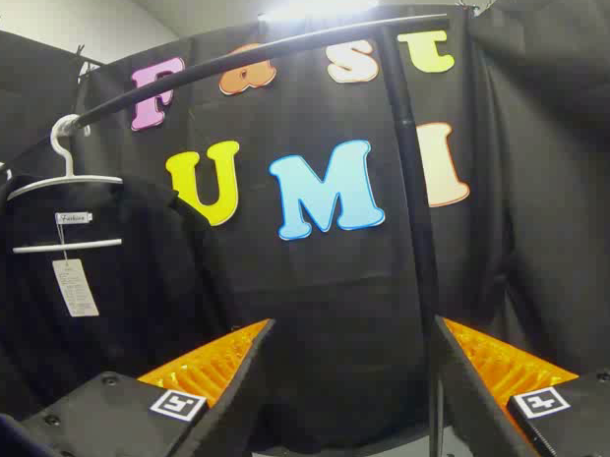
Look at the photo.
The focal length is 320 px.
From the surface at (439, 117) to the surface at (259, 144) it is 606 millimetres.
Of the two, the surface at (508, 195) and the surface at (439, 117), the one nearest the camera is the surface at (508, 195).
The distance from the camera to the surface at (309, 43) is 238 millimetres.
